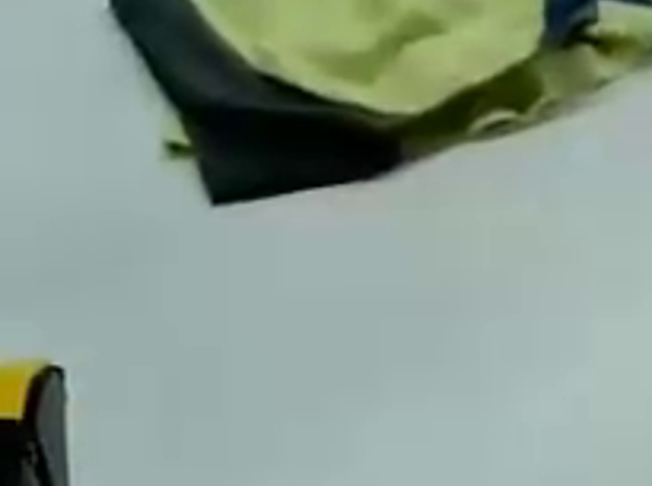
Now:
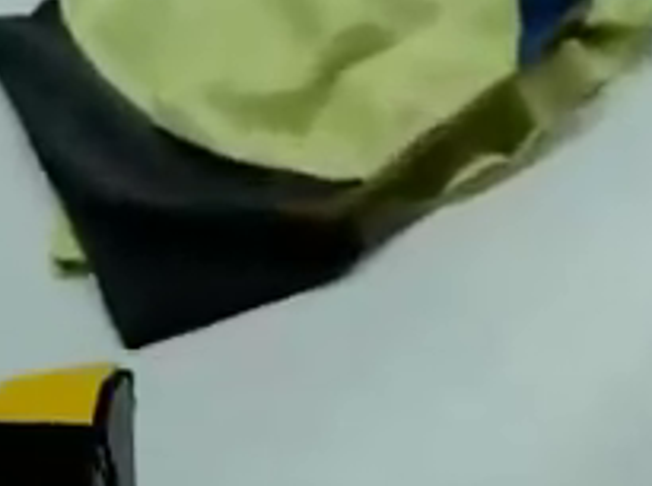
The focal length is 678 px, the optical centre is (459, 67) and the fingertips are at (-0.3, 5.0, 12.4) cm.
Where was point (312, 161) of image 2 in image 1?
[373, 100]
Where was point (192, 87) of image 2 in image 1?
[286, 43]
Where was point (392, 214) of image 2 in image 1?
[426, 140]
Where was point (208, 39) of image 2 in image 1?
[302, 12]
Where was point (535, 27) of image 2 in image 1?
[552, 27]
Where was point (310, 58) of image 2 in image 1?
[380, 33]
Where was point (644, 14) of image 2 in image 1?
[646, 31]
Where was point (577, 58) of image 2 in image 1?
[588, 58]
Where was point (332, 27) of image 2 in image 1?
[400, 13]
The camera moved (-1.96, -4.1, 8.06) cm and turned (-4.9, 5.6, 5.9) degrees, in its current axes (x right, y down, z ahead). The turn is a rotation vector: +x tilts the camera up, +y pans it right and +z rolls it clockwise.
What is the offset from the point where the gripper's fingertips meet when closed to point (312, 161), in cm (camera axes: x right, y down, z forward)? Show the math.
Same point in image 1: (373, 100)
Lens distortion: small
With the camera's turn undone = (373, 100) rotated by (4.9, -5.6, -5.9) degrees = (306, 54)
Disparity in y = 54 − 161 = -107 px
Pixels from centre = 54 − 67 = -13 px
Depth = (focal length × move down − pixels from centre × move ahead) ÷ disparity = (678 × (-4.1) − (-13) × 8.06) ÷ (-107) = (-2779.8 − (-104.78)) ÷ (-107) = -2675.02 ÷ (-107) = 25.0 cm
Right of the camera ≈ -5.6 cm
Down from the camera ≈ 3.6 cm
From the fingertips = (right, down, depth) − fingertips = (-5.6, 3.6, 25.0) − (-0.3, 5.0, 12.4) = (-5.3, -1.4, 12.6) cm
Between the fingers? no
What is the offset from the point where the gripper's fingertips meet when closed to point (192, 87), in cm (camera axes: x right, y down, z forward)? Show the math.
Same point in image 1: (286, 43)
Lens distortion: noticeable, but triangulation still works here
With the camera's turn undone = (286, 43) rotated by (4.9, -5.6, -5.9) degrees = (208, 5)
Disparity in y = 5 − 87 = -82 px
Pixels from centre = 5 − 67 = -62 px
Depth = (focal length × move down − pixels from centre × move ahead) ÷ disparity = (678 × (-4.1) − (-62) × 8.06) ÷ (-82) = (-2779.8 − (-499.72)) ÷ (-82) = -2280.08 ÷ (-82) = 27.8 cm
Right of the camera ≈ -11.6 cm
Down from the camera ≈ 0.8 cm
From the fingertips = (right, down, depth) − fingertips = (-11.6, 0.8, 27.8) − (-0.3, 5.0, 12.4) = (-11.3, -4.2, 15.4) cm
Between the fingers? no
